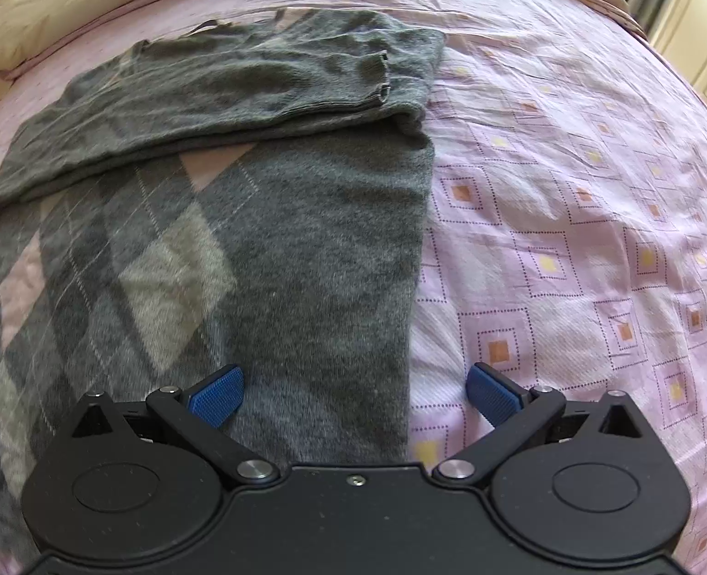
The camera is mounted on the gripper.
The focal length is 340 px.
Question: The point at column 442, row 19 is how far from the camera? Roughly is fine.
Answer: 11 inches

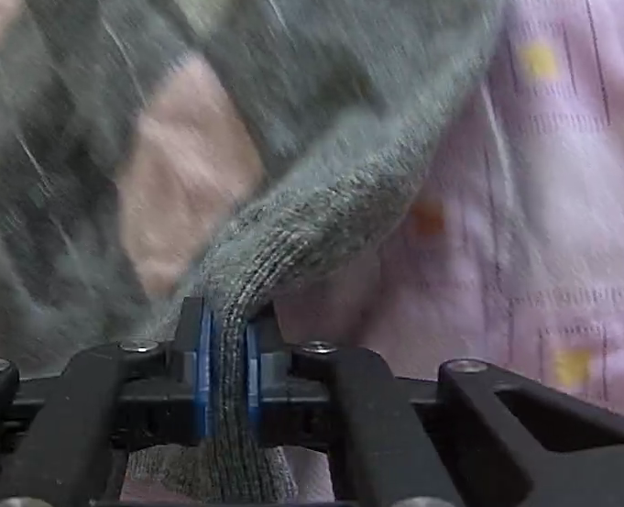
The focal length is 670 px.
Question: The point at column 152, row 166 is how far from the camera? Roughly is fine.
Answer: 10 inches

